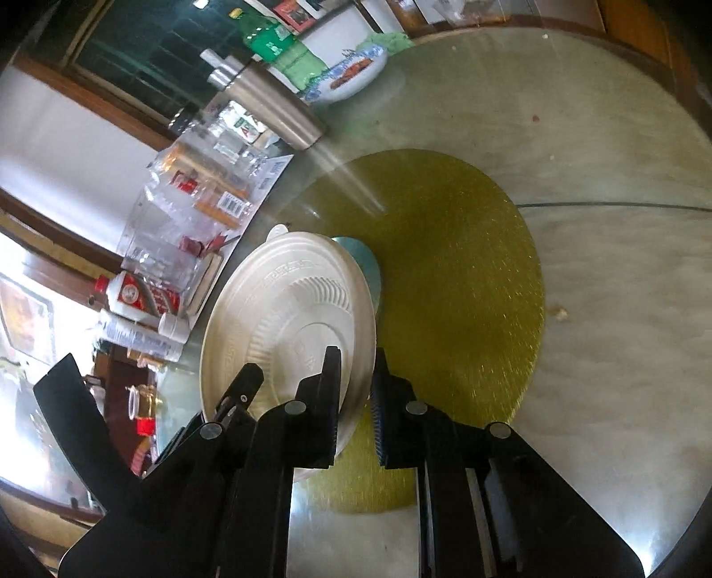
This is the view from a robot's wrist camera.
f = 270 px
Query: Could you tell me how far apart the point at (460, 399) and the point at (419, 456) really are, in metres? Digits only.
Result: 0.084
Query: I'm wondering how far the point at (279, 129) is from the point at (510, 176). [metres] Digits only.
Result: 0.317
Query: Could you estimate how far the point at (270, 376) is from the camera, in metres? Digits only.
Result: 0.185
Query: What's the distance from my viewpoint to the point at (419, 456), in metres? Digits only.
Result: 0.066
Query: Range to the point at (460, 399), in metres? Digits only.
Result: 0.138
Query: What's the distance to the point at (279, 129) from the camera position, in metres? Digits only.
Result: 0.340
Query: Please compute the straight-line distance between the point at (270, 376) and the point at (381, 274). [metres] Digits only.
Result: 0.110
